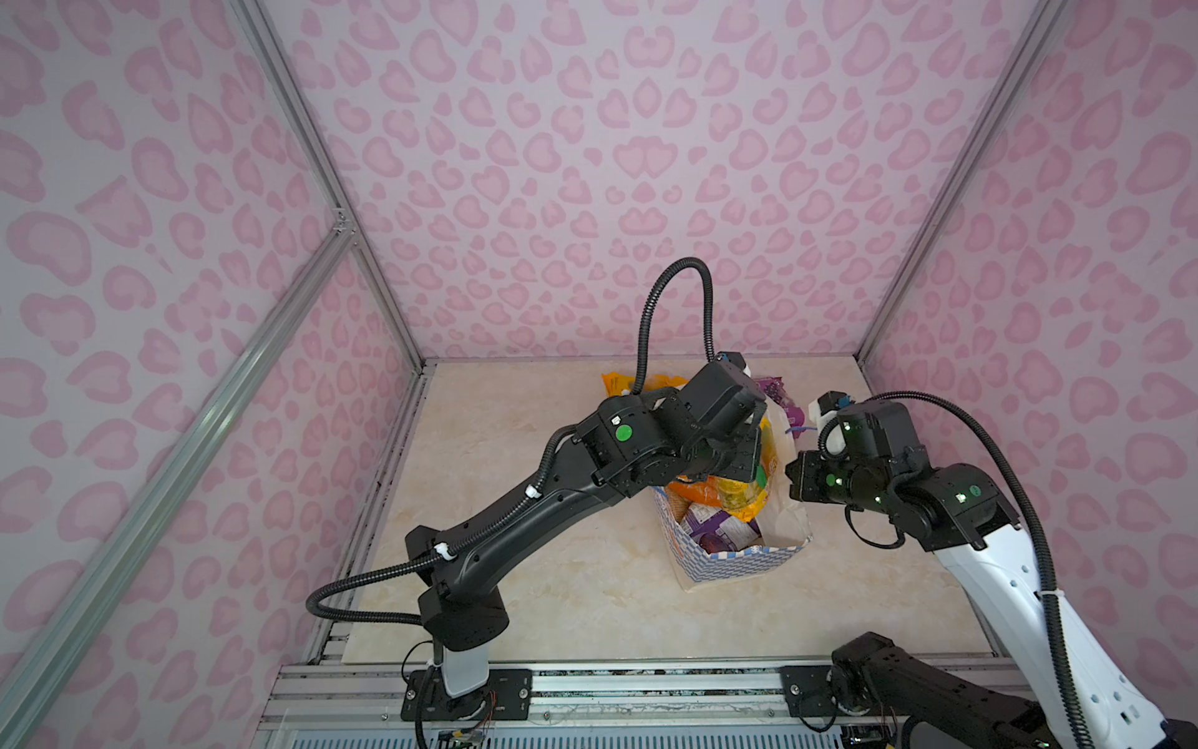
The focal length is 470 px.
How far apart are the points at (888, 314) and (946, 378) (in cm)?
22.3
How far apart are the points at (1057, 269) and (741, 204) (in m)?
0.529
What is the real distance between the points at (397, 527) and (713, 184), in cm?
93.3
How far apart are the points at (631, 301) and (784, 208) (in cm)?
38.7
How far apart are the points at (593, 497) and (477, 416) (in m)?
0.774
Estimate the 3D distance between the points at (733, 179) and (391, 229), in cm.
70.7
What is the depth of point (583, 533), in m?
0.926
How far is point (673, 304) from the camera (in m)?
1.139
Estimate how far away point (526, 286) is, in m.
1.095
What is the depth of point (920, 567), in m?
0.883
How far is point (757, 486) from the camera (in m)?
0.654
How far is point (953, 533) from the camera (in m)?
0.428
